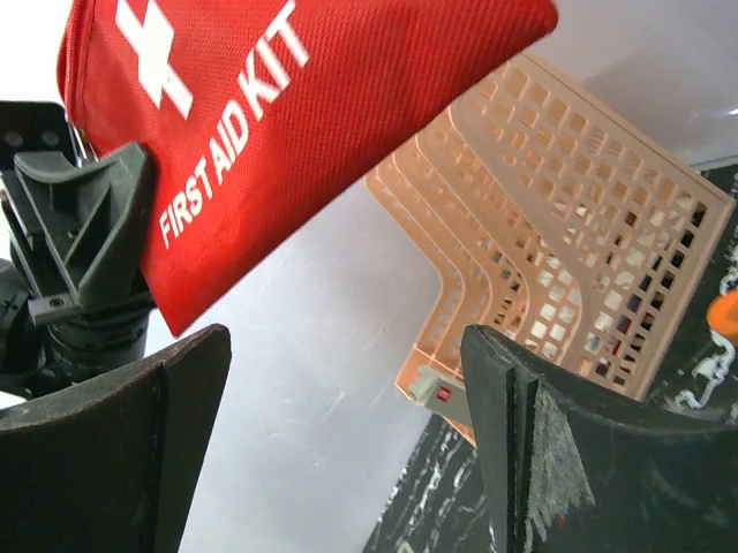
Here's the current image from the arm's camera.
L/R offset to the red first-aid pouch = 1.9 cm to the left
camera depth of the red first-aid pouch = 11.7 cm
